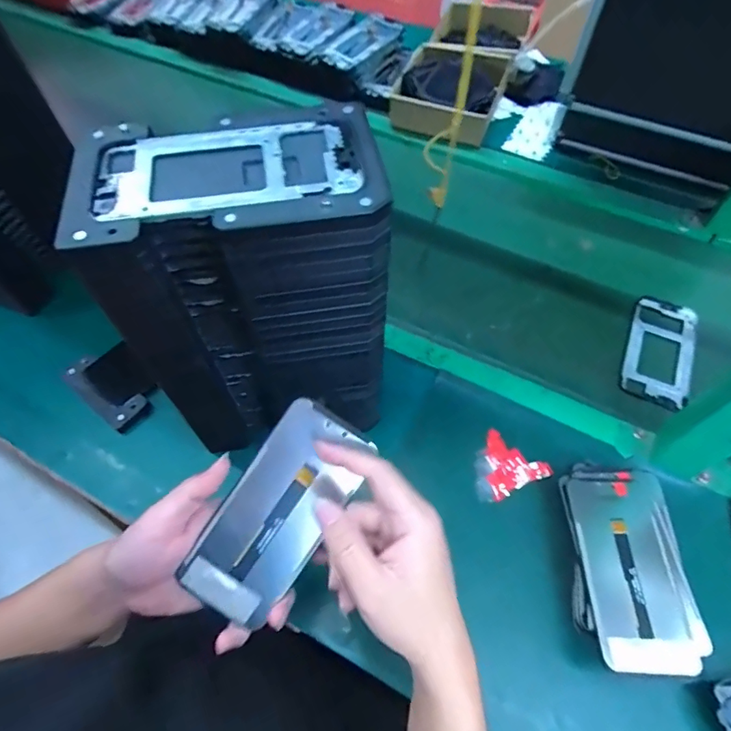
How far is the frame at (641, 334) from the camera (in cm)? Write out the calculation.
Endpoints: (672, 304), (650, 402)
Physical span ≈ 12.4 cm
Span in the image = √((672 − 650)² + (402 − 304)²) = 100 px
Focal length ≈ 480 px
Distance = focal length × physical span / span in the image = 480 × 12.4 / 100 = 59.5 cm
